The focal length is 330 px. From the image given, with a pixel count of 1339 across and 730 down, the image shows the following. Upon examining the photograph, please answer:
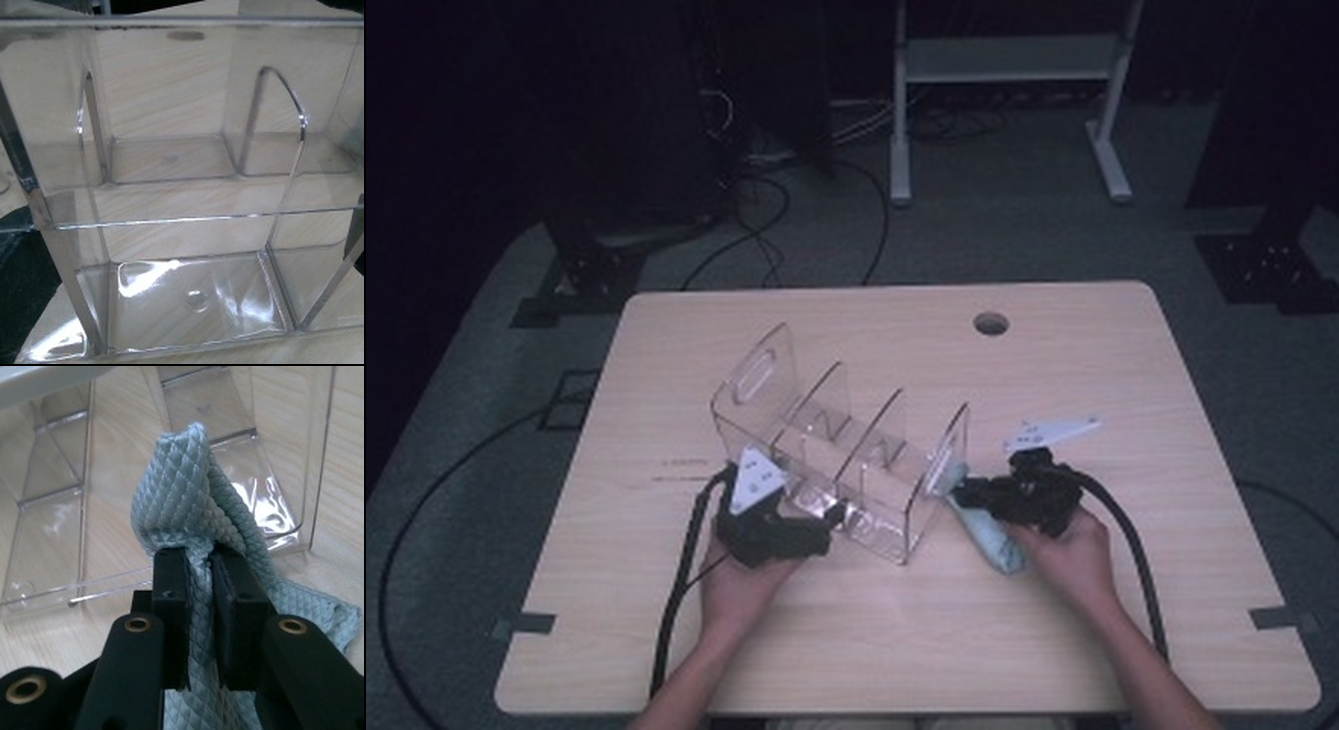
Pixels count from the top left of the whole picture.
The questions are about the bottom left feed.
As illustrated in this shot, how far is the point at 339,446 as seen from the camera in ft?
0.553

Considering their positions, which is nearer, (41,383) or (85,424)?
(41,383)

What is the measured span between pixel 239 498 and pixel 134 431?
140 millimetres

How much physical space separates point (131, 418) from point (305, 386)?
11.3 centimetres

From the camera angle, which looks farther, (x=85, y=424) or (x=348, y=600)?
(x=85, y=424)

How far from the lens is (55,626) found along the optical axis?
0.474ft

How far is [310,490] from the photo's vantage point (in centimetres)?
15.7

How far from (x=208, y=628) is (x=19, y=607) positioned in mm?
108

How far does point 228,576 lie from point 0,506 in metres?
0.178

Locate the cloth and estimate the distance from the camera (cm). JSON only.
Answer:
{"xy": [199, 503], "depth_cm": 9.3}

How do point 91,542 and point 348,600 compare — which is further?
point 91,542

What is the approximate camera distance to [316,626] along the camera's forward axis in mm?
68

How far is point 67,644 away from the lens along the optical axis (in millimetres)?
138

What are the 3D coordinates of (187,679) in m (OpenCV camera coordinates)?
(0.001, 0.032, 0.079)

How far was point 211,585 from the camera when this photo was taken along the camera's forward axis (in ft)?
0.307

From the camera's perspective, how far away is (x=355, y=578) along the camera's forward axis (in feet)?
0.421

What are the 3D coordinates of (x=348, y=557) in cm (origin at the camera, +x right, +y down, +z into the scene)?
(6.5, 0.4, 13.4)

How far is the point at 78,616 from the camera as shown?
0.475ft
